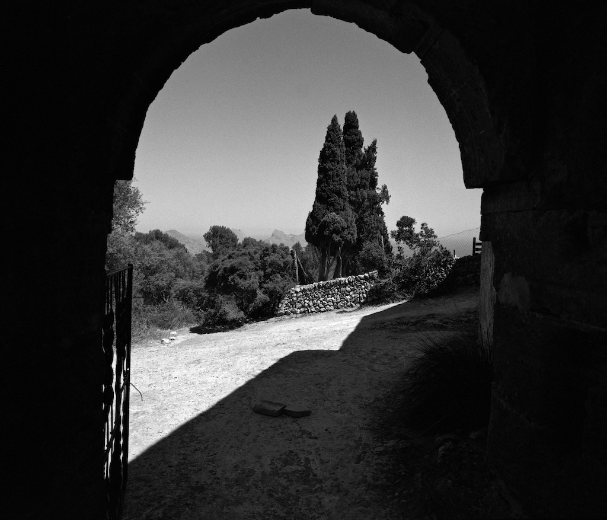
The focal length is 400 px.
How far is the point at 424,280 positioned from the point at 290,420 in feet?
36.3

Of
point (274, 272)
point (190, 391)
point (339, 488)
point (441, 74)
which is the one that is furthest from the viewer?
point (274, 272)

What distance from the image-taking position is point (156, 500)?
131 inches

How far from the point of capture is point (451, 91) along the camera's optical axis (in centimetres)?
221

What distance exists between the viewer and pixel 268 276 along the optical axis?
17344mm

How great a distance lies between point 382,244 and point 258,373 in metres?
18.2

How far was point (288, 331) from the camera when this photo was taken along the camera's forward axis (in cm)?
1101

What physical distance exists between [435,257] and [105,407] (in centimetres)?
1415

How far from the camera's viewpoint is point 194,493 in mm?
3445

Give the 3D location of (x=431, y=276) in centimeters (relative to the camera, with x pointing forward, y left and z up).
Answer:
(1483, -471, -61)

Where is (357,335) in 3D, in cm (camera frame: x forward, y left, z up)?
(916, -122, -171)

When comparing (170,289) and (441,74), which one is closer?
(441,74)

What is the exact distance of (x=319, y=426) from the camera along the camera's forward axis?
4.68 m

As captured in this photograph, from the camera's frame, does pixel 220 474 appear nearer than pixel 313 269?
Yes

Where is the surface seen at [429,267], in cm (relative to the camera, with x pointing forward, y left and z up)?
(1495, -466, -26)

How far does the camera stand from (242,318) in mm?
16781

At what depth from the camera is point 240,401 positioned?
5.56m

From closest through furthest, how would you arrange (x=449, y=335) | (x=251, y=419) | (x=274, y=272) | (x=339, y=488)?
(x=339, y=488)
(x=251, y=419)
(x=449, y=335)
(x=274, y=272)

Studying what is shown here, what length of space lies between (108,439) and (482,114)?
9.75 feet

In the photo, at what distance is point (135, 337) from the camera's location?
33.6 ft

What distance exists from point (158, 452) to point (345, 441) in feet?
6.41

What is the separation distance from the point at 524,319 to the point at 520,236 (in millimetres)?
393

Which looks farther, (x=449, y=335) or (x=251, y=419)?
(x=449, y=335)
